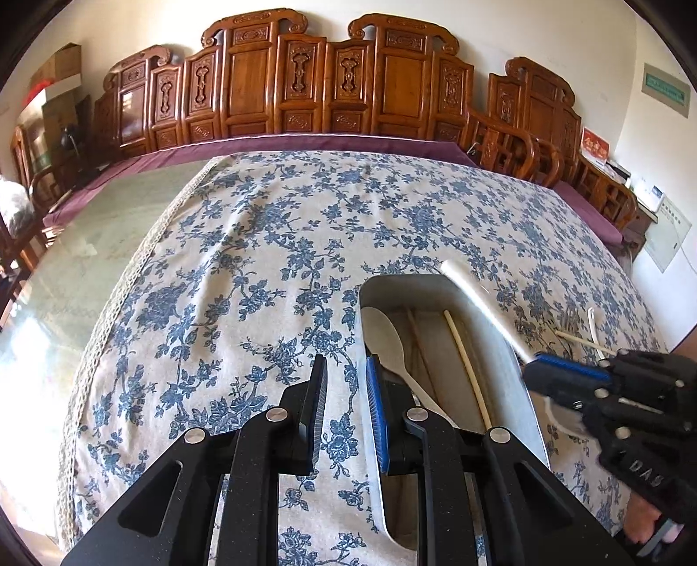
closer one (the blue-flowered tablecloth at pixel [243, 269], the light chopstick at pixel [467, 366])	The light chopstick
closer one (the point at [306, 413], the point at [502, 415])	The point at [306, 413]
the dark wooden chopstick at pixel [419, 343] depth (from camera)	0.246 m
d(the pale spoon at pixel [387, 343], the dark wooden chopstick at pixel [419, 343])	0.039 m
